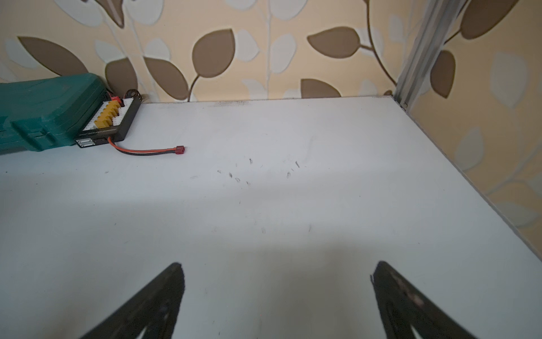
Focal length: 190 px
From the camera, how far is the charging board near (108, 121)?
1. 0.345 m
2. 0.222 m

1.

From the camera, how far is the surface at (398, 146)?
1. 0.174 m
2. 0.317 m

2.

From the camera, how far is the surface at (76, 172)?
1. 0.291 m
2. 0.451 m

1.

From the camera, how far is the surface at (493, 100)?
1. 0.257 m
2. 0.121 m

1.

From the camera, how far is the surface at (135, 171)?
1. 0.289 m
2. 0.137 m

1.

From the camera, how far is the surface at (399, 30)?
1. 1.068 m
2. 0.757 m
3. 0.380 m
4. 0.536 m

3.

